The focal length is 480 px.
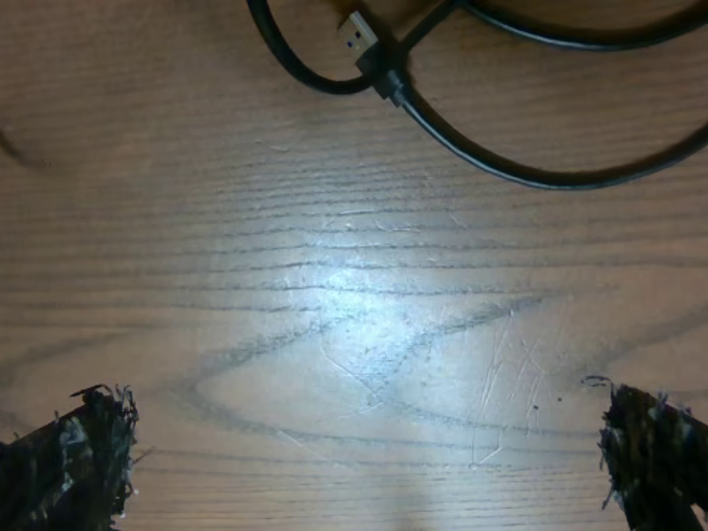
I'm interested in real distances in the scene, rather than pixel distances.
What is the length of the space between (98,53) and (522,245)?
0.606 ft

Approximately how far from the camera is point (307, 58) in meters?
0.178

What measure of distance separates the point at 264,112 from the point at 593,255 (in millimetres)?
147

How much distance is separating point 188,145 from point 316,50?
2.51 inches

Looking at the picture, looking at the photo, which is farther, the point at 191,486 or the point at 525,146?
the point at 191,486

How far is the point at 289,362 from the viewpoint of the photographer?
0.229 m

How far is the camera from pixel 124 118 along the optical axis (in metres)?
0.191

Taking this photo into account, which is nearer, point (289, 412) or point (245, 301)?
point (245, 301)

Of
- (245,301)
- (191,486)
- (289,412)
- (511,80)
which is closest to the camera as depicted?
(511,80)

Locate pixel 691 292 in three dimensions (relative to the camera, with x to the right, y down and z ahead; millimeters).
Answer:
(144, 12, 202)

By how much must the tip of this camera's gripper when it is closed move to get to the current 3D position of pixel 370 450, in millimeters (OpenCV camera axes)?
(9, 60, 150)

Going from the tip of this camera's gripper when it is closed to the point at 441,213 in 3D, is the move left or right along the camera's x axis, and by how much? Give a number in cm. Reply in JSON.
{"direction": "right", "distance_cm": 3.6}

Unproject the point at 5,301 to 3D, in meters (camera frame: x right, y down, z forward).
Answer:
(-0.166, 0.017, 0.227)

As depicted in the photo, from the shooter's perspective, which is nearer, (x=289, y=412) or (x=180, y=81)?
(x=180, y=81)

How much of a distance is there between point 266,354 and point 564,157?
0.511 feet

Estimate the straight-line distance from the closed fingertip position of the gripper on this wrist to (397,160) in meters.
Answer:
0.123

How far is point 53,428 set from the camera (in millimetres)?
77

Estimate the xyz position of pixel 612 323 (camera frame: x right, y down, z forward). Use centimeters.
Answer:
(11.4, 2.6, 21.0)

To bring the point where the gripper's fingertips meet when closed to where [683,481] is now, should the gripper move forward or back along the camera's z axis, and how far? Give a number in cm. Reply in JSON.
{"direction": "back", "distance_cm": 2.2}

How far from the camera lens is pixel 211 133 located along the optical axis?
191 millimetres

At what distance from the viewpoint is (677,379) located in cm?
21.8

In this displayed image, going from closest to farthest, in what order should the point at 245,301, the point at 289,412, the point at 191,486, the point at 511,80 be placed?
the point at 511,80 < the point at 245,301 < the point at 289,412 < the point at 191,486

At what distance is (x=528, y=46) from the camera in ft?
0.563

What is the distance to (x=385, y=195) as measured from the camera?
196 mm

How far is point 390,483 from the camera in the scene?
0.252m

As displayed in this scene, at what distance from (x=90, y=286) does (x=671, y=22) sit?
0.258 meters

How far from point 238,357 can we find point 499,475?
146 millimetres
